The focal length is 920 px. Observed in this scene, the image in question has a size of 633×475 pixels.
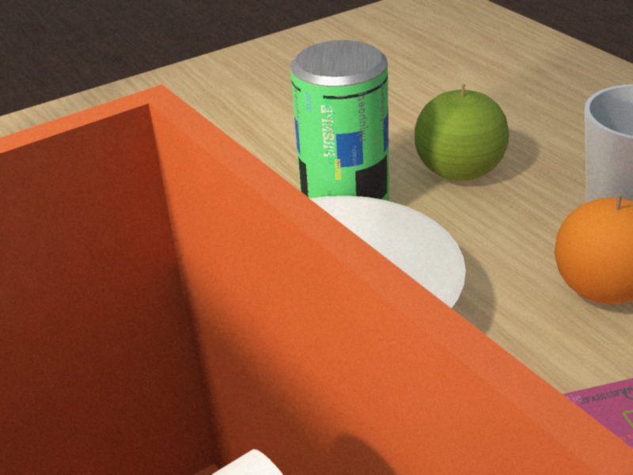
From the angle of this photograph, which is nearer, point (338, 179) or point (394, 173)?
point (338, 179)

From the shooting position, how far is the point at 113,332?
16.26 inches

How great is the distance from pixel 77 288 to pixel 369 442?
152 millimetres

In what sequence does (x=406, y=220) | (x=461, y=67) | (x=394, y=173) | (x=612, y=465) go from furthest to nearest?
1. (x=461, y=67)
2. (x=394, y=173)
3. (x=406, y=220)
4. (x=612, y=465)

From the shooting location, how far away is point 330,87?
1.962 ft

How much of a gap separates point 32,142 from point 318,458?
163 mm

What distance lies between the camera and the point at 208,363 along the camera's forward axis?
17.08 inches

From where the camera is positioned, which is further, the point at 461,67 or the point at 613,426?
the point at 461,67

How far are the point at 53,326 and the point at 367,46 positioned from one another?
1.081 feet

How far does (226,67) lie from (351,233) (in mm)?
643

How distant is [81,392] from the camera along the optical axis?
0.419 m

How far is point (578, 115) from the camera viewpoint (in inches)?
30.95

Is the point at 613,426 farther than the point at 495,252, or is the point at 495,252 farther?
the point at 495,252

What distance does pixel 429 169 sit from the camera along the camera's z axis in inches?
27.76

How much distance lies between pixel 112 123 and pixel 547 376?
0.305 m

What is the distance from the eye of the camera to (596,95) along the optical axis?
24.35 inches

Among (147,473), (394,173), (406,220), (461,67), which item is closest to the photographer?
(147,473)

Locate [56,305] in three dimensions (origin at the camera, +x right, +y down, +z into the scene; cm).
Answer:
(-11.0, 2.9, 38.8)

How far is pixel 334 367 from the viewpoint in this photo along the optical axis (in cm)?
31.0

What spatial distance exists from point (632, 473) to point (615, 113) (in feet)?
1.540

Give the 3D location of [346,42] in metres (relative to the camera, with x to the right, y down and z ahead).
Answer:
(0.021, -0.136, 0.641)

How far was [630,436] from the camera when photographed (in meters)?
0.469

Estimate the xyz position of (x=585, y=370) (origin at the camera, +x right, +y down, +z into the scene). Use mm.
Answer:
(158, 78, 540)
